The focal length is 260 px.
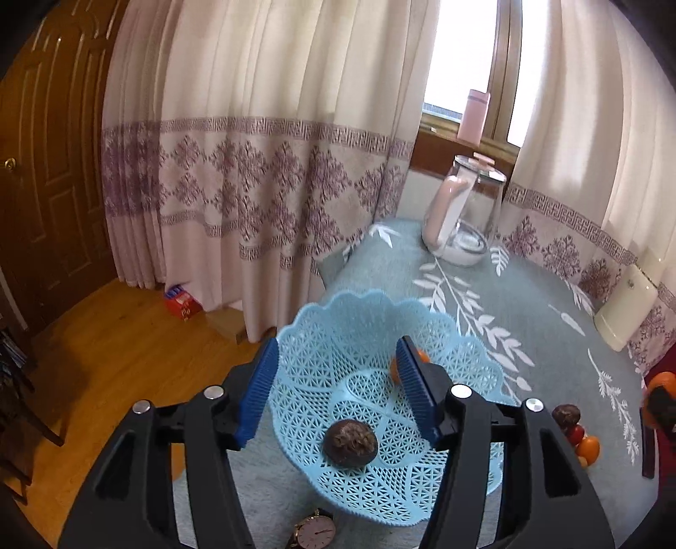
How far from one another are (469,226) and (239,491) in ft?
1.949

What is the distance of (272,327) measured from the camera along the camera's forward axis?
1076 millimetres

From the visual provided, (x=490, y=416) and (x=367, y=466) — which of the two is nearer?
(x=490, y=416)

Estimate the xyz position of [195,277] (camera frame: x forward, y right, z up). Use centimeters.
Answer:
(110.8, -66.1, -0.3)

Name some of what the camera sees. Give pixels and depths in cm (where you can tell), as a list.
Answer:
- pale blue lattice plastic basket (338, 321): 24.2 cm
- glass kettle (464, 211)
- dark brown wrinkled fruit (350, 442): 15.6 cm

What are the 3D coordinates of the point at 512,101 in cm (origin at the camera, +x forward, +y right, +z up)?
(51.7, 54.2, 53.7)

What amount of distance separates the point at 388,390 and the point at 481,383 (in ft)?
0.315

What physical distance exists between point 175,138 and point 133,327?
0.911 m

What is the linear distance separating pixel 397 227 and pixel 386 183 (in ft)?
0.578

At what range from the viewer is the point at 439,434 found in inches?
2.47

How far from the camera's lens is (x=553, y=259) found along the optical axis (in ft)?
1.791

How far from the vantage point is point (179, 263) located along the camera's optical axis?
42.45 inches

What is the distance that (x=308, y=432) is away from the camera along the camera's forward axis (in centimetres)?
16.5

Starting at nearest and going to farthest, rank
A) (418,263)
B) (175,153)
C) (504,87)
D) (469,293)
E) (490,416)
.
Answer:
1. (490,416)
2. (469,293)
3. (418,263)
4. (504,87)
5. (175,153)

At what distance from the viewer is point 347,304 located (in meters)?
0.246

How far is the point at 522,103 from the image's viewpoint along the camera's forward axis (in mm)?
505

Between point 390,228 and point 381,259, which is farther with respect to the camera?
point 390,228

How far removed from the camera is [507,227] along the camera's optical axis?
1.793 feet
